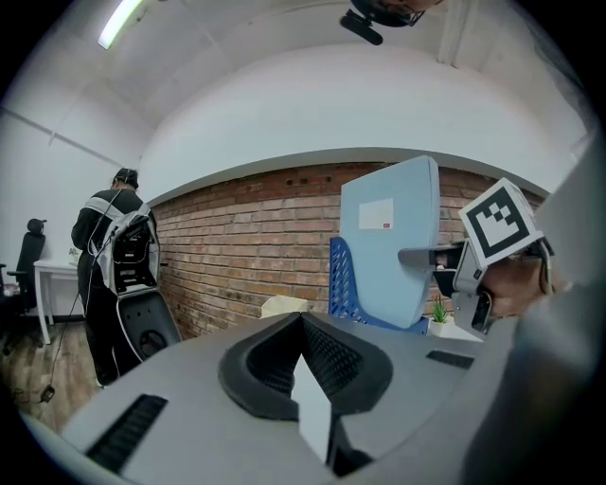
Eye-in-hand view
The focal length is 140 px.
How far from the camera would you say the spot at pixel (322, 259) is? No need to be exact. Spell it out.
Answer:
Sixty centimetres.
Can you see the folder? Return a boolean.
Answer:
True
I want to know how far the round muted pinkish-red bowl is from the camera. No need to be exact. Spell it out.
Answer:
No round muted pinkish-red bowl in this image.
